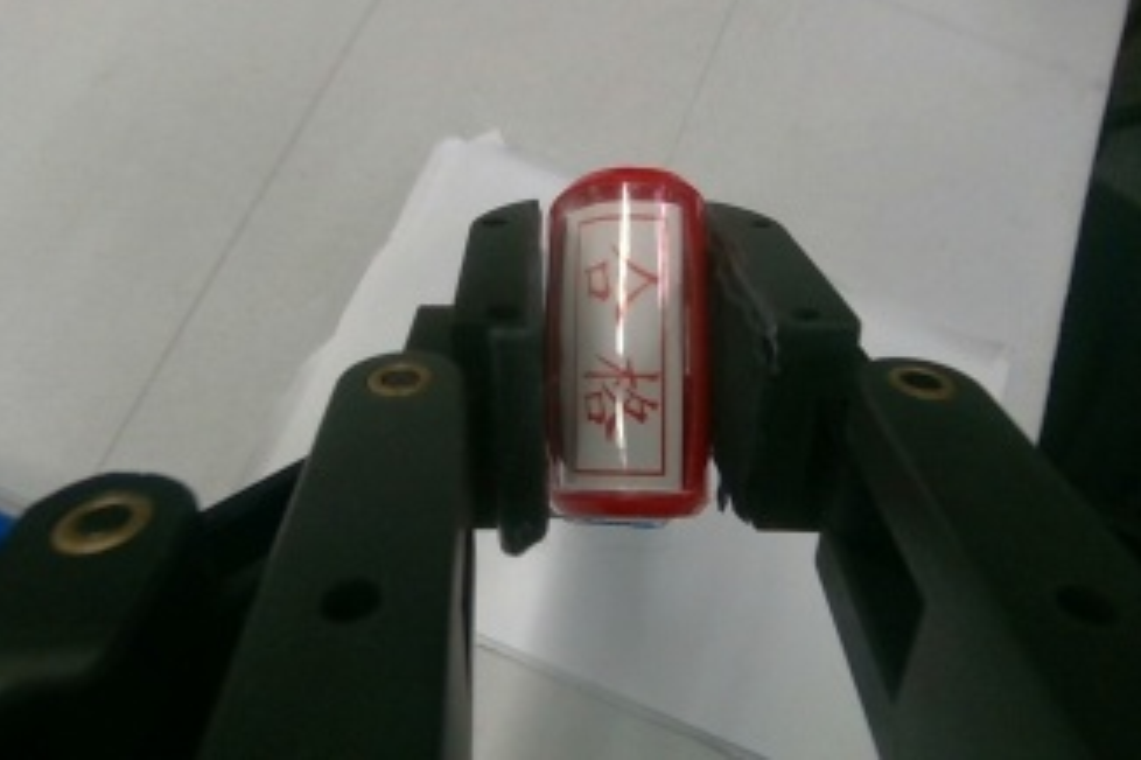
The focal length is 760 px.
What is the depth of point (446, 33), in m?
0.20
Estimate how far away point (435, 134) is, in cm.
19.5
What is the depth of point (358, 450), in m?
0.07
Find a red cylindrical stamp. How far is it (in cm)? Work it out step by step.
Location: (624, 278)
Endpoints: (628, 169), (628, 516)
Apparent size = 516 − 169 = 347 px
Actual size ≈ 4.8 cm
Depth = focal length × actual size ÷ apparent size = 760 × 4.8 ÷ 347 = 10.5 cm
